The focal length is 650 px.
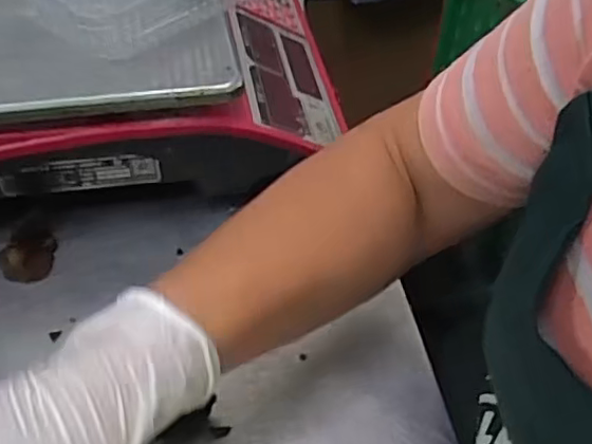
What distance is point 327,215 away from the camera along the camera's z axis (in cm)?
30.0

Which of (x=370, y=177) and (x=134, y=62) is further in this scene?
(x=134, y=62)

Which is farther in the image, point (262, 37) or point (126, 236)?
point (262, 37)

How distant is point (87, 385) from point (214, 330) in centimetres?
5.0

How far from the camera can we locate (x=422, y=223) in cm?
32.5

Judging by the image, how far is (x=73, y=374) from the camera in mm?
224

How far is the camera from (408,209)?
31.7 cm

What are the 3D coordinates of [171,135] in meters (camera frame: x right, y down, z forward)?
(-0.079, -0.054, 0.419)

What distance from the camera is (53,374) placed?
0.223 metres

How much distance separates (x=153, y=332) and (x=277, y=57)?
326 mm

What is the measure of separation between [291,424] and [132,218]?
0.198 metres

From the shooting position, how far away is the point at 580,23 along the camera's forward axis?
9.29 inches

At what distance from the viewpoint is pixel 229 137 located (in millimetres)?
430

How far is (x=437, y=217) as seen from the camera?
1.069 feet

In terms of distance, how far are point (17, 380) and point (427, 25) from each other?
156.9 centimetres

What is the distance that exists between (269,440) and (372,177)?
15.5cm

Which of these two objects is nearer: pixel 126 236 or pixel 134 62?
pixel 134 62

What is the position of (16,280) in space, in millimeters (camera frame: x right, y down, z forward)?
(-182, 39, 428)

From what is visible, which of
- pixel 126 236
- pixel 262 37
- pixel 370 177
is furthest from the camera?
pixel 262 37

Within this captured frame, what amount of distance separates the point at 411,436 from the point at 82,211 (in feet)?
0.903

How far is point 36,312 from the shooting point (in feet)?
1.356

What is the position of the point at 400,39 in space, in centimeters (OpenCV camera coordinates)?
(25.5, -44.4, 161.6)

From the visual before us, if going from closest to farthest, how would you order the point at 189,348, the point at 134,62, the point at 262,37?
the point at 189,348, the point at 134,62, the point at 262,37
